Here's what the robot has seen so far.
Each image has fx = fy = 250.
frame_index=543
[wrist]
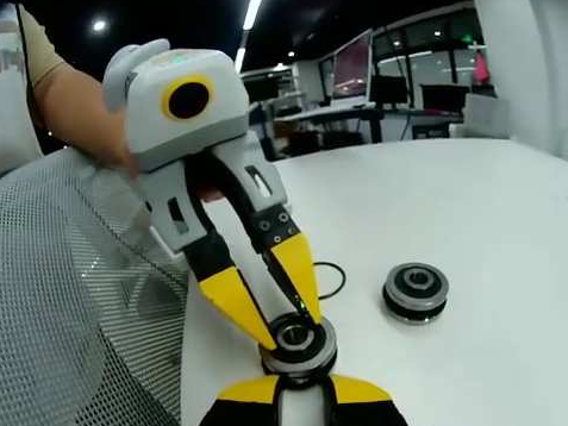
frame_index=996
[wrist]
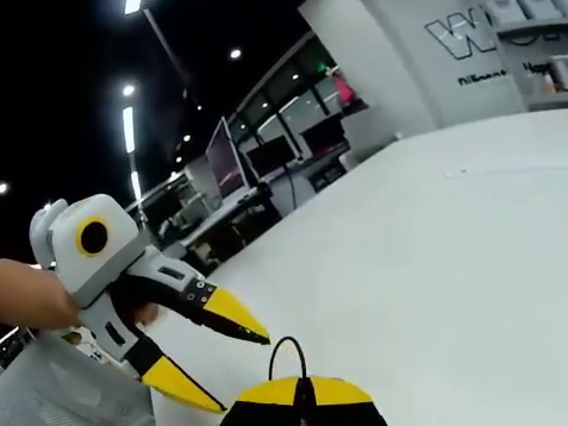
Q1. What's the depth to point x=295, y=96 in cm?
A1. 367.3 cm.

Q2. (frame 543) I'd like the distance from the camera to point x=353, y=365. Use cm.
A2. 11.2 cm.

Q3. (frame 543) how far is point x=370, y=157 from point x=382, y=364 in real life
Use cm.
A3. 46.9 cm.

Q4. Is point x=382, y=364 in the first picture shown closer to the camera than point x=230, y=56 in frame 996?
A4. Yes.

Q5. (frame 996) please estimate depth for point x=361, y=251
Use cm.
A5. 31.4 cm.

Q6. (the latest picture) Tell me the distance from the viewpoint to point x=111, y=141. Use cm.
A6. 277.7 cm.

